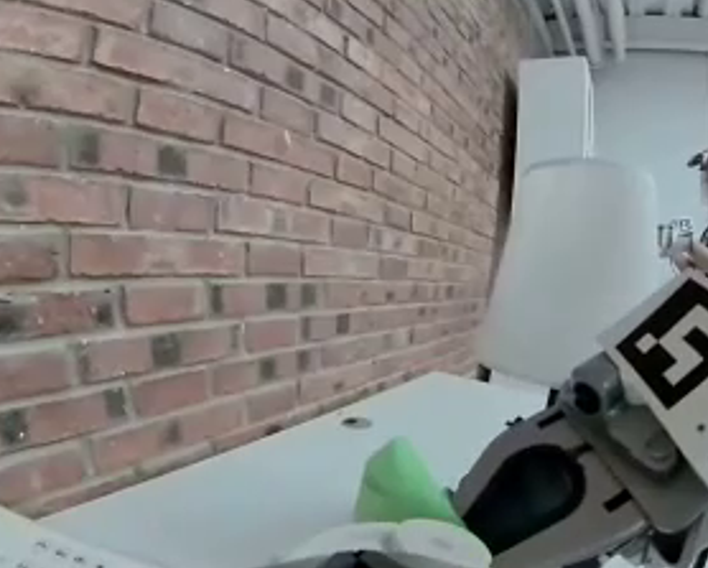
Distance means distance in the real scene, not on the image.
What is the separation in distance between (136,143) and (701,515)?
56.8 cm

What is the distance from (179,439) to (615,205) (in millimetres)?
560

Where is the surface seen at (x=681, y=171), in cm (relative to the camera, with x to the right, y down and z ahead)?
(219.6, -86.8, 217.8)

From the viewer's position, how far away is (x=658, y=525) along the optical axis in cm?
11.2

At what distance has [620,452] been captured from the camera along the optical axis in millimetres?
148

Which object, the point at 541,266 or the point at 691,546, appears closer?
the point at 691,546

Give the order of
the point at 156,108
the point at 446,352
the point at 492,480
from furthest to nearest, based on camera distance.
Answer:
the point at 446,352
the point at 156,108
the point at 492,480

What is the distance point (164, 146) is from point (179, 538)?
45.3cm

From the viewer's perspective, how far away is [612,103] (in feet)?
7.928

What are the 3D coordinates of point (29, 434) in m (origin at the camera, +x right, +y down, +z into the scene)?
(-0.351, 0.143, 0.318)

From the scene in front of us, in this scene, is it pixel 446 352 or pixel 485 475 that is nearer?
pixel 485 475

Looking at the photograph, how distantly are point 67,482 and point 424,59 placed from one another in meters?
1.132

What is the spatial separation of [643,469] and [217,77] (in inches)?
23.86

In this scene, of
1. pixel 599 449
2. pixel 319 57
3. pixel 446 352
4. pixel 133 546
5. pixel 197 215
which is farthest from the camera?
pixel 446 352

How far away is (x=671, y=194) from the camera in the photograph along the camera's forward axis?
2.212 metres

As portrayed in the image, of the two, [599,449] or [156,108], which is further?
[156,108]

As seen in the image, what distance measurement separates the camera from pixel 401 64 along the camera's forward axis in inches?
34.32

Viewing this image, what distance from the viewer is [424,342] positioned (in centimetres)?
108.7

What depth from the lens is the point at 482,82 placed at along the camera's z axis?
1321 millimetres

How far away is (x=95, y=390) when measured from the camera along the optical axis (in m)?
0.384

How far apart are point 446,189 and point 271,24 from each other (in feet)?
2.292

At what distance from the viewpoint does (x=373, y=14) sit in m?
0.771

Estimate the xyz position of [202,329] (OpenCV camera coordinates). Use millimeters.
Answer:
(-208, 58, 507)
